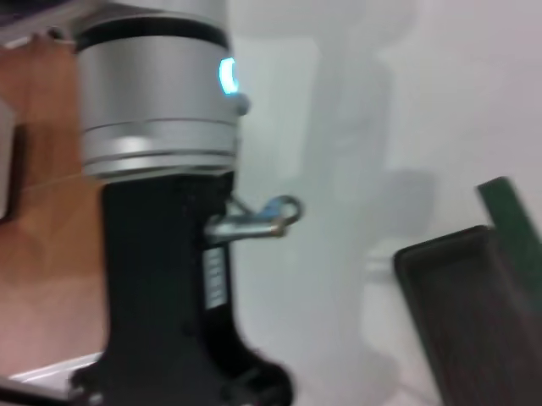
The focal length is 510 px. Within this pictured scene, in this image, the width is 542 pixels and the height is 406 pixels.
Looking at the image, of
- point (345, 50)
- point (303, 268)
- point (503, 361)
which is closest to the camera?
point (503, 361)

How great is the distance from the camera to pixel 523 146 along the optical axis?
0.36m

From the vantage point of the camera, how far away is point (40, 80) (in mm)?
1522

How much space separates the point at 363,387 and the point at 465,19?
30.0 cm

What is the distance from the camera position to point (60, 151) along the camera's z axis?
1386 millimetres

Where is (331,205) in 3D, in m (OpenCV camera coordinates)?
(0.040, 0.001, 0.370)

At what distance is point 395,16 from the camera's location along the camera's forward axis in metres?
0.44

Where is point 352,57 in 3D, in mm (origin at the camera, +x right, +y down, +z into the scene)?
(63, -122, 427)

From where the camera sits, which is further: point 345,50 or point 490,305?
point 345,50

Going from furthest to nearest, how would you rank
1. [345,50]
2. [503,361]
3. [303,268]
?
[345,50], [303,268], [503,361]

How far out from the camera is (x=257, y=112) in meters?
0.42

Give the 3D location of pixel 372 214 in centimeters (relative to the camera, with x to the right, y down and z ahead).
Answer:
(6.7, 0.7, 36.0)

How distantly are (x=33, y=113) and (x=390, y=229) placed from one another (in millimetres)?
1383

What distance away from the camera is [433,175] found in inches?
14.35

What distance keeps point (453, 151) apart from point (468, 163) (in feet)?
0.05

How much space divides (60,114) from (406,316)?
135.4cm

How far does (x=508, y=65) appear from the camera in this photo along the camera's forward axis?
1.286 ft

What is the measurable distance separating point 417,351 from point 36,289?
1.11m

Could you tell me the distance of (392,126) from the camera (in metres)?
0.39

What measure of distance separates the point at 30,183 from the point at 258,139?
1.14 metres

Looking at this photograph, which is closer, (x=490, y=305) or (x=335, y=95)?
(x=490, y=305)

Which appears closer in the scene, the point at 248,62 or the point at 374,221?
the point at 374,221

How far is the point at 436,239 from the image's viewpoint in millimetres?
330
